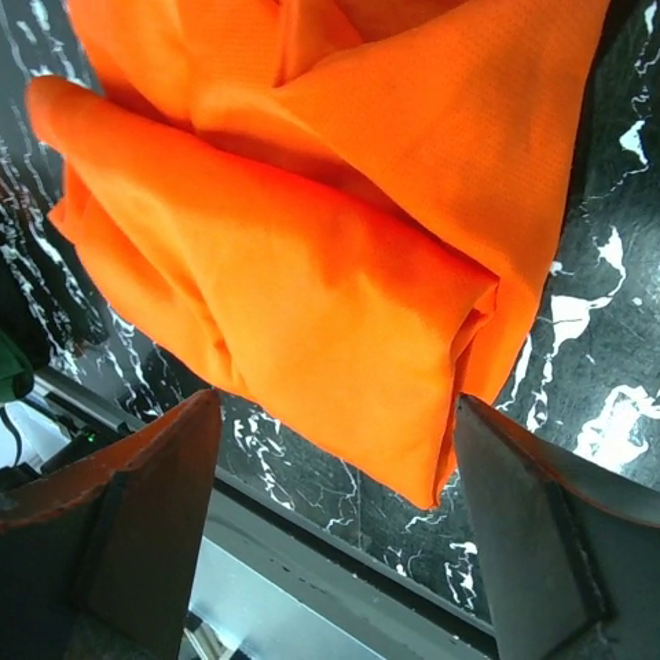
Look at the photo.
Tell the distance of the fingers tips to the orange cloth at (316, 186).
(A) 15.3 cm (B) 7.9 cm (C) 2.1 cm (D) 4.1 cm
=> B
